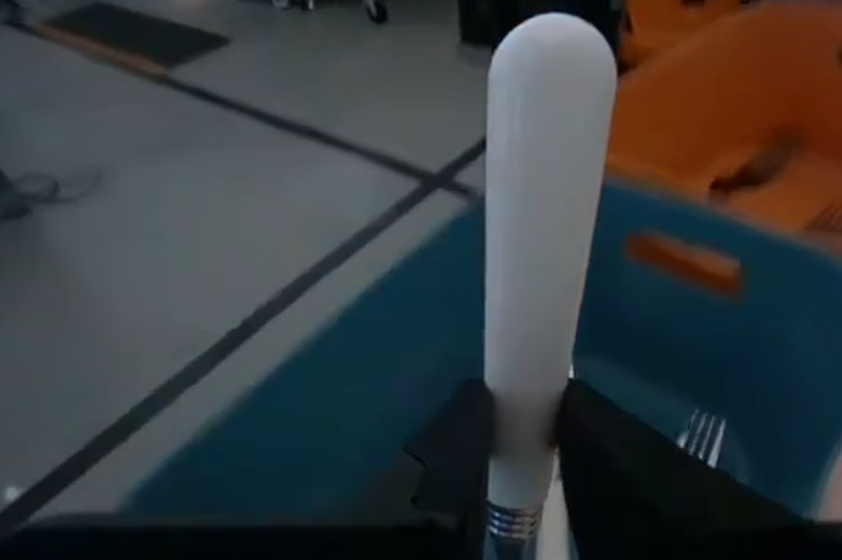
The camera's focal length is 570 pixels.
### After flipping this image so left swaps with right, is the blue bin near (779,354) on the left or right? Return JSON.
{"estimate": "left"}

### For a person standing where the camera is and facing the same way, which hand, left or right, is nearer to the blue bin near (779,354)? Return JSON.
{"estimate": "right"}

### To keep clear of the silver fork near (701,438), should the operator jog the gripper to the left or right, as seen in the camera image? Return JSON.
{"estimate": "left"}

